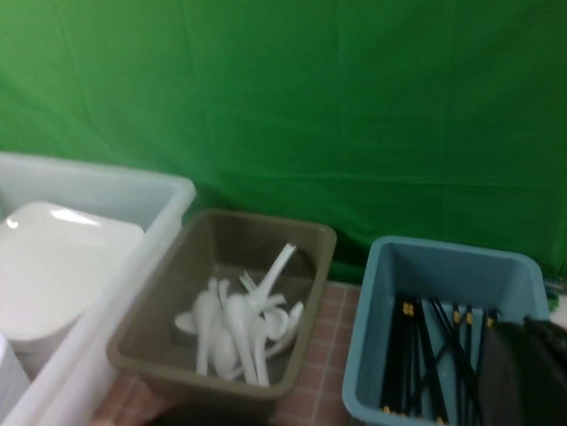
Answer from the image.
Q1. Compute the depth of pixel (127, 275) in camera coordinates. Report lengths in centimeters. Number only.
A1. 67.3

Q2. Out of pixel (93, 346) and pixel (273, 203), which is closer in?
A2. pixel (93, 346)

Q3. What's the distance from my viewpoint to pixel (176, 331) in centimeters? Number only.
A3. 75.5

Q4. Pixel (89, 197) — depth in centimeters? Number only.
A4. 85.0

Q5. Can you measure pixel (89, 197) to pixel (176, 331) in centimeters? Number only.
A5. 25.6

Q6. distance camera pixel (557, 55)
Report lengths in centimeters. Number only.
A6. 55.7

Q7. distance from camera to pixel (530, 107) in centimeters? Number only.
A7. 60.0

